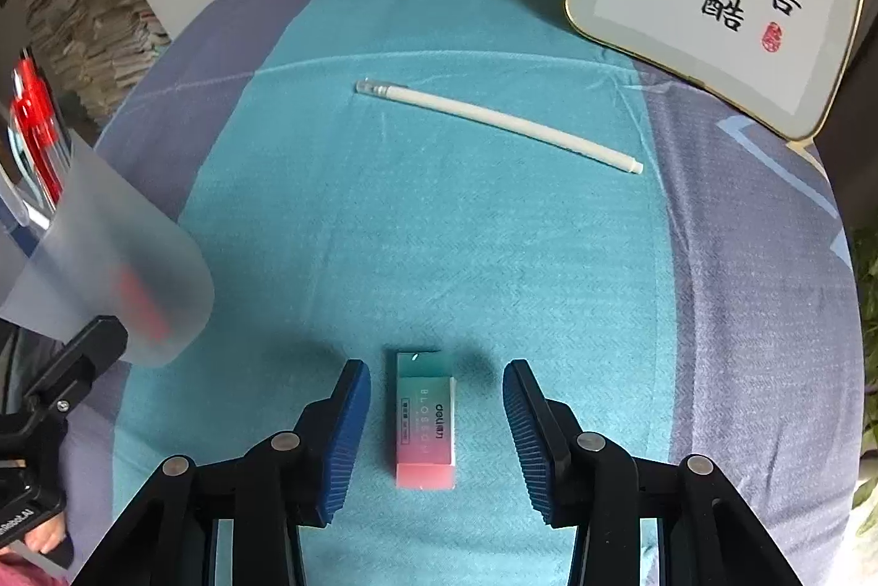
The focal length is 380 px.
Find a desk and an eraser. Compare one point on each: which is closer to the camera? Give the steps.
Desk: at (439, 232), depth ≈ 16.0 cm
Eraser: at (425, 417), depth ≈ 12.2 cm
Depths: 12.2 < 16.0
Answer: eraser
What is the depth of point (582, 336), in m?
0.136
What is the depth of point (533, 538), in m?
0.108
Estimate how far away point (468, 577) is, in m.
0.104
